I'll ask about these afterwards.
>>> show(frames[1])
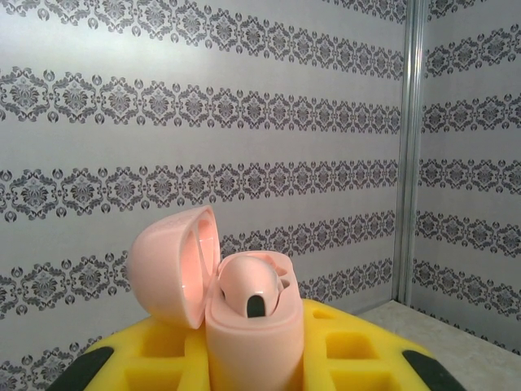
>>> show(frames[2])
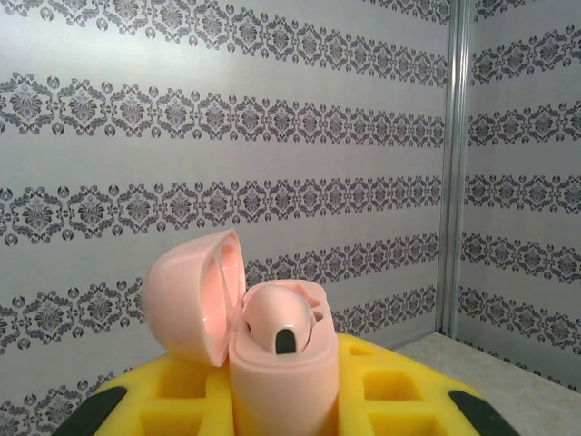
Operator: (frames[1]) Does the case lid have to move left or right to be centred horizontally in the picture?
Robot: right
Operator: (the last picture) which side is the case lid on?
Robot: left
